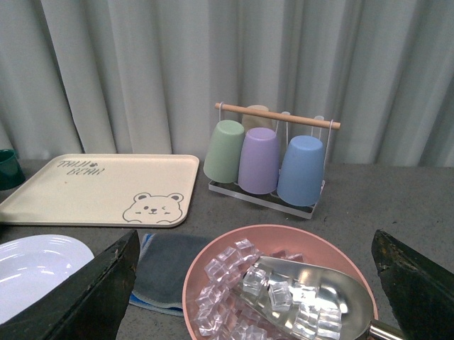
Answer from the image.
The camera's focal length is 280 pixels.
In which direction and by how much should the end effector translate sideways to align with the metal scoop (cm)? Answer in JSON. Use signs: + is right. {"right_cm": 5.3}
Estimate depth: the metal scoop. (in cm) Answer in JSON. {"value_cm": 30.4}
